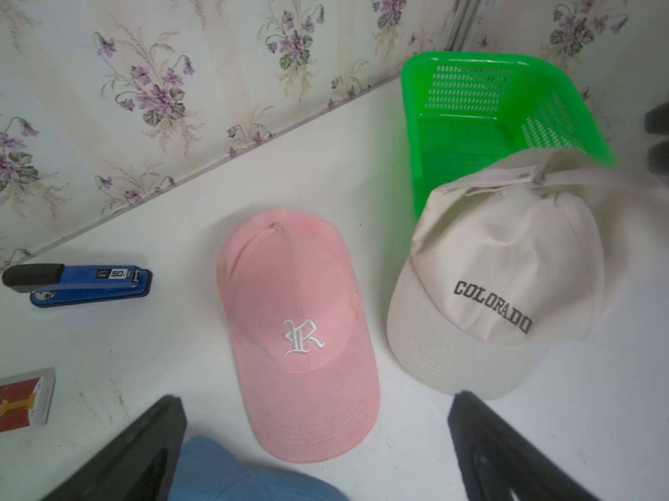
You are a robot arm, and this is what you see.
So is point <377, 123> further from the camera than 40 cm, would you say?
yes
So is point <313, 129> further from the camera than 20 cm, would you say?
yes
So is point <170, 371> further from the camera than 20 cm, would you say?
yes
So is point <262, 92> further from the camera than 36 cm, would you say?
yes
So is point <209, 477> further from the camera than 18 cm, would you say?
yes
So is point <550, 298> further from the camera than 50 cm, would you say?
no
